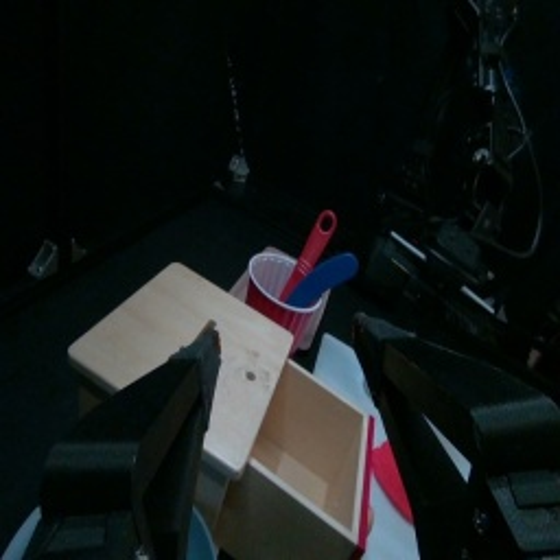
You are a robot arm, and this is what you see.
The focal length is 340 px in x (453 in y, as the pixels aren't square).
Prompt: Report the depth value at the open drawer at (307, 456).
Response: approximately 394 mm

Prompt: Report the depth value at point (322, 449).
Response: approximately 383 mm

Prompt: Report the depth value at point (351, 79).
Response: approximately 892 mm

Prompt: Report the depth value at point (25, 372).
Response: approximately 384 mm

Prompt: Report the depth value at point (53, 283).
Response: approximately 489 mm

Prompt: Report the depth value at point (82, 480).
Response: approximately 61 mm

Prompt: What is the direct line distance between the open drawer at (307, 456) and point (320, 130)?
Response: approximately 735 mm

